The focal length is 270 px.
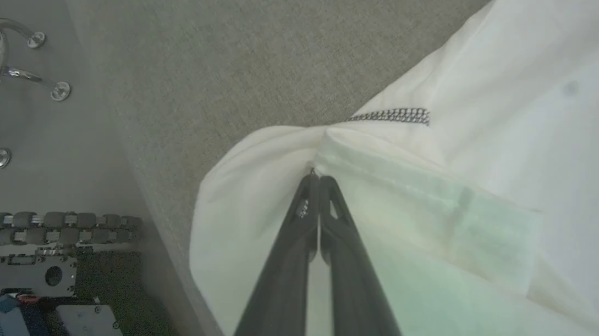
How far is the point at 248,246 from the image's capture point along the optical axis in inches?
5.54

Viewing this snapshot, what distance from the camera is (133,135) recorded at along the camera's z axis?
0.587 feet

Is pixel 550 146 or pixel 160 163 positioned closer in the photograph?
pixel 550 146

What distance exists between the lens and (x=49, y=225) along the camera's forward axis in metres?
0.376

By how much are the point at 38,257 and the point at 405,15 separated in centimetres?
53.2

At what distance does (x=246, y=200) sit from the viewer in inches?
5.63

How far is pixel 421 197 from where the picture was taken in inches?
5.00

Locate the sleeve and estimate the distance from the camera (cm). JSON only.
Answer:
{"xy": [428, 208], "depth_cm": 12.7}

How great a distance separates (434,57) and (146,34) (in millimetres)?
193

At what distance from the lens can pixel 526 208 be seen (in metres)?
0.123

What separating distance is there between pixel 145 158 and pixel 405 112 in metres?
0.159

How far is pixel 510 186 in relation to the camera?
0.128 metres

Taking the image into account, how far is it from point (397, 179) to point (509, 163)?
5.7 centimetres

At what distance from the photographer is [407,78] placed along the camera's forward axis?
0.484ft

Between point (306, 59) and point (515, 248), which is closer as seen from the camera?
point (515, 248)

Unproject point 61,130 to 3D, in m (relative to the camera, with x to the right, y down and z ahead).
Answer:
(-0.613, -0.097, 0.697)

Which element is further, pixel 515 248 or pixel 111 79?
pixel 111 79

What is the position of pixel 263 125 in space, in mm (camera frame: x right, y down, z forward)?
(-21, -25, 159)
